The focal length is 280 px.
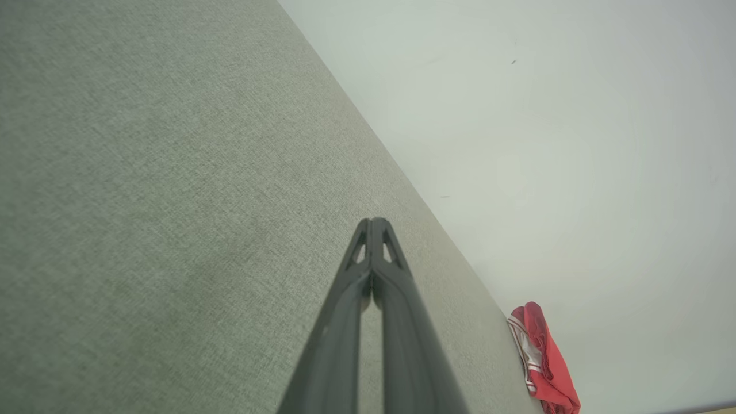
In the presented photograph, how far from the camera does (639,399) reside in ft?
3.303

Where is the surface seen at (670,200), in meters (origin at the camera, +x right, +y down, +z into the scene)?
(0.685, -0.042, 0.603)

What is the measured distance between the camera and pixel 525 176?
2.067 ft

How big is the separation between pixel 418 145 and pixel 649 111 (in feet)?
1.481

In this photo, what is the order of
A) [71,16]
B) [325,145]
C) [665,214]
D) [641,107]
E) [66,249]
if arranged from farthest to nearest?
[665,214] → [641,107] → [325,145] → [71,16] → [66,249]

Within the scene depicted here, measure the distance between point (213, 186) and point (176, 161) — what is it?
0.023 m

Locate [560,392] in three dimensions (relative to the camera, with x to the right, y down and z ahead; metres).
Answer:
(0.354, 0.321, 0.501)

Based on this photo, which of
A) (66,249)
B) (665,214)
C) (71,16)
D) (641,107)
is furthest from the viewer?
(665,214)

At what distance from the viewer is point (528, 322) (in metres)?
0.581

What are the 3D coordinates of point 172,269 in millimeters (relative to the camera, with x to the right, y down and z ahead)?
(-96, 25, 133)

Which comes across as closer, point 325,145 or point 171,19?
point 171,19

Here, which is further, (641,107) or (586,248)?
(586,248)

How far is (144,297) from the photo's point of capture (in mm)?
121

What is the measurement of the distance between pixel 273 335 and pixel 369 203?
6.86 inches

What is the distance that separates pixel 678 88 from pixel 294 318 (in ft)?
2.497

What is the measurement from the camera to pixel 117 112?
5.45 inches

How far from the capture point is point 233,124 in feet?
0.646

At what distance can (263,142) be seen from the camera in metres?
0.212

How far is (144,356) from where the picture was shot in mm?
114

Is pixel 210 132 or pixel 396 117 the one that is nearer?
pixel 210 132

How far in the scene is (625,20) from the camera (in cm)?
44.9

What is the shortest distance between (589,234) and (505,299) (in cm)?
29.4

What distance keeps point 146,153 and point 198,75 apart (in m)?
0.082
